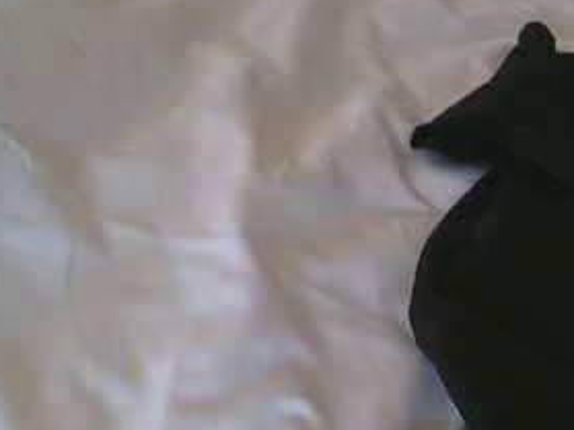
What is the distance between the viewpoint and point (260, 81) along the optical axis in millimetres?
513

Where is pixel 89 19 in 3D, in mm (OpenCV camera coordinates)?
(-110, -110, 487)

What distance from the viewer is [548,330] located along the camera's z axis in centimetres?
40.4

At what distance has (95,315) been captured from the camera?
339 mm

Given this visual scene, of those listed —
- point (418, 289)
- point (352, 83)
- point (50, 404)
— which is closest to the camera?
point (50, 404)

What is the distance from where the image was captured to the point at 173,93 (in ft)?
1.55

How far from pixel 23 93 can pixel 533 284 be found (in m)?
0.27

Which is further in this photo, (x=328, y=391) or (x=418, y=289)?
(x=418, y=289)

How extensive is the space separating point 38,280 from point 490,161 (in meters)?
0.29

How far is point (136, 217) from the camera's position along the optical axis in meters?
0.39

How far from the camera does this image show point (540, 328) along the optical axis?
40.3 centimetres

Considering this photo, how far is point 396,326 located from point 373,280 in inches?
1.20

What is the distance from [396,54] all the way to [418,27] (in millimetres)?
56

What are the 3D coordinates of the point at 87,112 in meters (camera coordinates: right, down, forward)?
(-0.099, -0.051, 0.427)

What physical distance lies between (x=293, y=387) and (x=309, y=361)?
0.02 metres

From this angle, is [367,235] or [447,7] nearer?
[367,235]

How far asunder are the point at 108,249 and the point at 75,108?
9.1 centimetres

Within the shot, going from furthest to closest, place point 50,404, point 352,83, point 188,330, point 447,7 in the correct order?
point 447,7
point 352,83
point 188,330
point 50,404

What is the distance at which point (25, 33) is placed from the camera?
440mm

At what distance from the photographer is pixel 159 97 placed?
46.4 centimetres

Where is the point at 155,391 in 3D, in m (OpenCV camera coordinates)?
(-0.050, 0.068, 0.313)

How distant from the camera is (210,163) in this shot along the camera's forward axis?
425 mm
